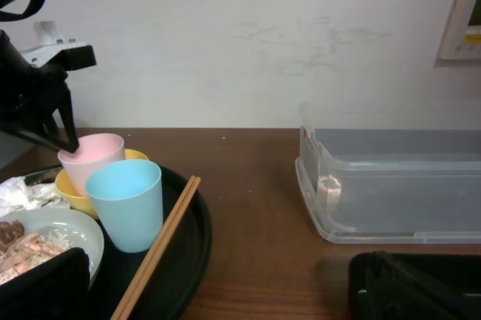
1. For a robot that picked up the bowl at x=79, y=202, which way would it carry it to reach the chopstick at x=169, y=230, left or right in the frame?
right
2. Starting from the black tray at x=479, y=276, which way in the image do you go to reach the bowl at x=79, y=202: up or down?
up
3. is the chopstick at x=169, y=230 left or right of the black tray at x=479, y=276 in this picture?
left
